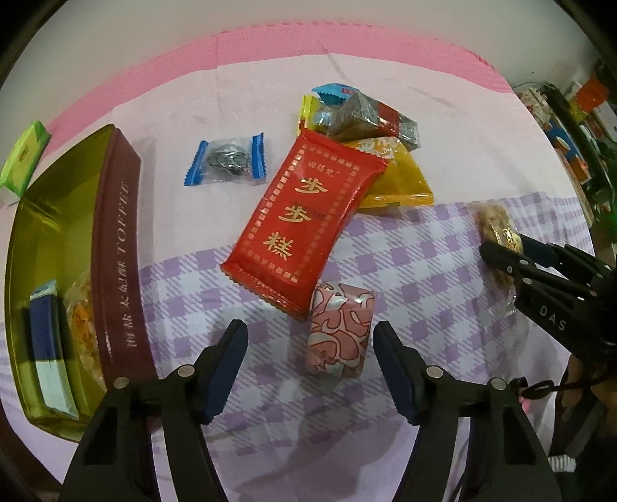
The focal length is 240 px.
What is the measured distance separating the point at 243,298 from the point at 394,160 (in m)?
0.128

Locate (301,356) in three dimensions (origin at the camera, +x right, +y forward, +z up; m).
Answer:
(-0.004, 0.133, -0.057)

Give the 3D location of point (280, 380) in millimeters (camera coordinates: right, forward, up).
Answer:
(-17, 127, -71)

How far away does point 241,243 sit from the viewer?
0.451 ft

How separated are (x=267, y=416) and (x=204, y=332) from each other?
0.210 ft

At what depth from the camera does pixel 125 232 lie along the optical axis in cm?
13.0

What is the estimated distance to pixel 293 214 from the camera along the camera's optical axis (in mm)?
136

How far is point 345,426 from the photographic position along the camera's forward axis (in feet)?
0.397

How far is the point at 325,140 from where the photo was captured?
0.140 m

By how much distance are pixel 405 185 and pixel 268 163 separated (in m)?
0.100

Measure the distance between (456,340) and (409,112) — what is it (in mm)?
223

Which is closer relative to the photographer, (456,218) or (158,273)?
(158,273)

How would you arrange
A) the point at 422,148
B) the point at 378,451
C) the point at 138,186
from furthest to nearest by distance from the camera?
the point at 422,148
the point at 138,186
the point at 378,451

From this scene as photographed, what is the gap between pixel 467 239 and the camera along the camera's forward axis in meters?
0.161

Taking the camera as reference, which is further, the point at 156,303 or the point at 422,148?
the point at 422,148

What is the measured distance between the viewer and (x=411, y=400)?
0.209 feet

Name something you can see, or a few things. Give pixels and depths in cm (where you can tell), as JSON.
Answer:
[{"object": "red packet", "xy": [305, 224], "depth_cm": 13.4}, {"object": "open gold toffee tin", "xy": [116, 232], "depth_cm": 11.8}, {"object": "pink patterned snack", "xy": [339, 328], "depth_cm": 11.6}, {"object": "yellow packet", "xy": [397, 182], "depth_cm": 14.1}, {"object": "blue-ended candy", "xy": [228, 160], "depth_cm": 14.9}, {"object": "blue packet", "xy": [46, 340]}]

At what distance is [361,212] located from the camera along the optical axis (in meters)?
0.160
